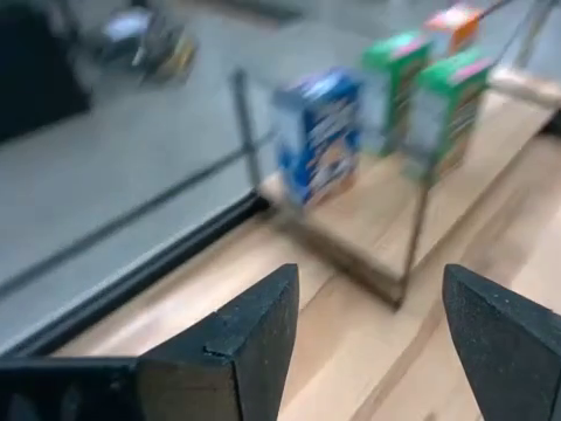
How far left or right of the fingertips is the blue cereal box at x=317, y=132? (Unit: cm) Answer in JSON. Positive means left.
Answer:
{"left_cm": 2.9}
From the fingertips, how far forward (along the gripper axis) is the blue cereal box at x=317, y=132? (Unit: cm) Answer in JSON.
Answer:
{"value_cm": 24.3}
